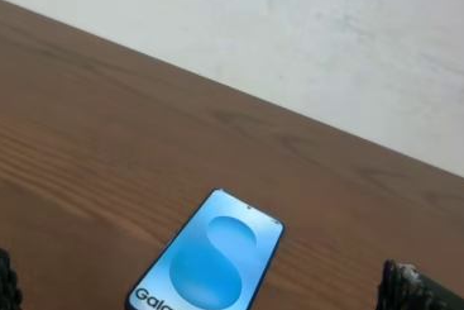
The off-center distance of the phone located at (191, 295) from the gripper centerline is 7 mm left.
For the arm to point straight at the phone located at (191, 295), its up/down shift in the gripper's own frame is 147 mm down.
